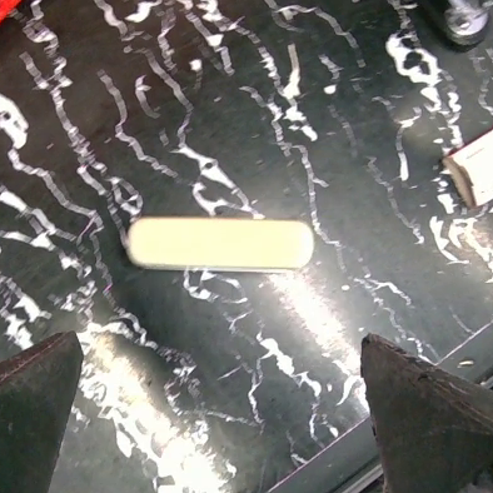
The span of the cream oblong plastic stapler at <162, 243> from edge to edge is 28 mm.
A ruler laid along the cream oblong plastic stapler at <162, 243> would read about 104 mm.
The camera is separated from the cream oblong plastic stapler at <162, 243> by 274 mm.
